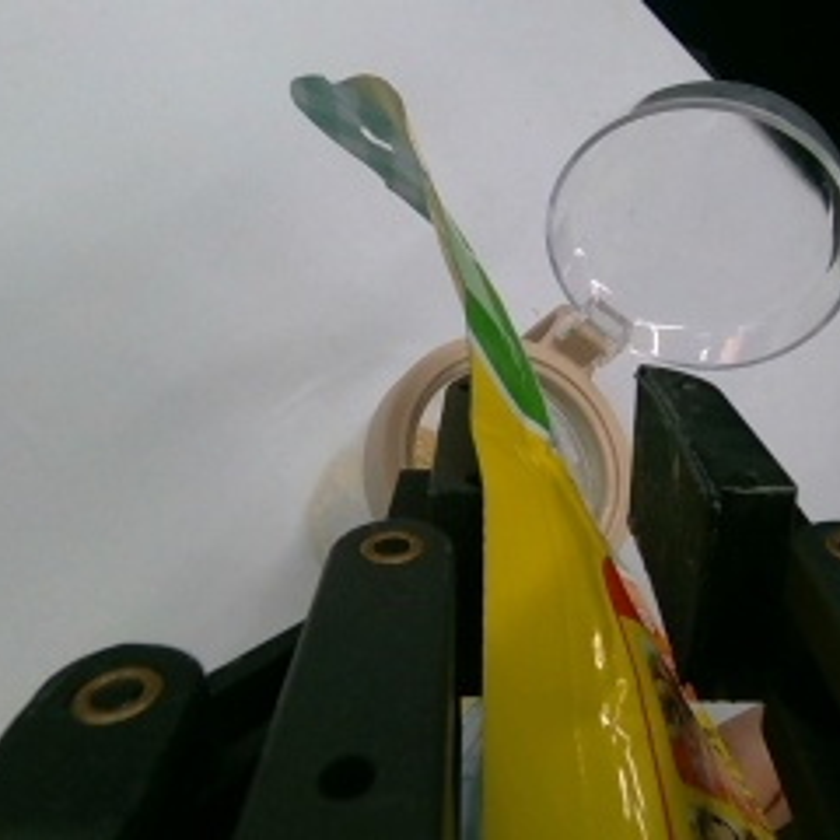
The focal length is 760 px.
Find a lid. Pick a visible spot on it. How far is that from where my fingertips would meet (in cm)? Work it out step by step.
Where the fingertips would meet: at (568, 433), depth ≈ 11.2 cm
Lid: at (705, 215), depth ≈ 19.6 cm
Ahead = object depth - fingertip depth = 19.6 - 11.2 = 8.4 cm
Right of the fingertips ≈ 4.3 cm
Down from the fingertips ≈ -5.5 cm
Total distance = √(ahead² + right² + down²) = √(8.4² + 4.3² + (-5.5)²) = 10.9 cm
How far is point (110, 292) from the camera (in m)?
0.27
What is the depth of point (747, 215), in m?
0.19
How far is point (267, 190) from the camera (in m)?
0.31
